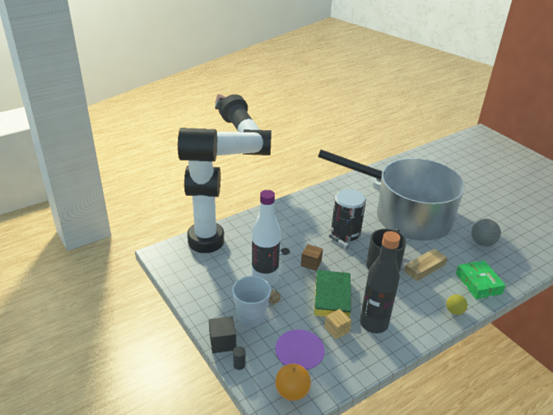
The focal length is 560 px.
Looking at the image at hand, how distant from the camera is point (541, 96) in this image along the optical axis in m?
1.67

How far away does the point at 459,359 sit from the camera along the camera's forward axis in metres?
2.00

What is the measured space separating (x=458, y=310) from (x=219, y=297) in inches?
19.75

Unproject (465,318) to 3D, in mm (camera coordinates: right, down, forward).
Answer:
(396, 232, 1189)

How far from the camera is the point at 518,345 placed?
2.06 m

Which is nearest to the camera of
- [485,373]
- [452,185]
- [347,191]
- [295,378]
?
[295,378]

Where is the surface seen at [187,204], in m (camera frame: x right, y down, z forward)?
(-0.426, -0.014, 2.668)

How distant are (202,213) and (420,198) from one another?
60.9 centimetres

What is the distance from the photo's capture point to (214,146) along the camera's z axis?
3.706 ft

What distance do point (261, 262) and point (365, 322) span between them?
9.80 inches

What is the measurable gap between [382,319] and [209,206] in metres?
0.45

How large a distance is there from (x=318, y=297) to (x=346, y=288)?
2.62 inches

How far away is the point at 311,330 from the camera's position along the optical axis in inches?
45.12

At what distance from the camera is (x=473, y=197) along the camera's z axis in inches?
60.74

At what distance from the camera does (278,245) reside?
1.19 metres

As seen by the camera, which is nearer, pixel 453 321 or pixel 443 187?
pixel 453 321

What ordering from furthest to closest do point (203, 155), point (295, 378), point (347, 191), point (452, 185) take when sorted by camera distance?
point (452, 185)
point (347, 191)
point (203, 155)
point (295, 378)

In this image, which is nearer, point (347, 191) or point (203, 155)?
point (203, 155)

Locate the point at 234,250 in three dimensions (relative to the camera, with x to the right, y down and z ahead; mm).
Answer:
(-99, 103, 1333)

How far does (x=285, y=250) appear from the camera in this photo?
4.379 ft

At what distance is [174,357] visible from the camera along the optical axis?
1.96m

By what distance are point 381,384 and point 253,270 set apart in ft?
1.18

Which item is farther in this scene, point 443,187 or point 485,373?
point 485,373
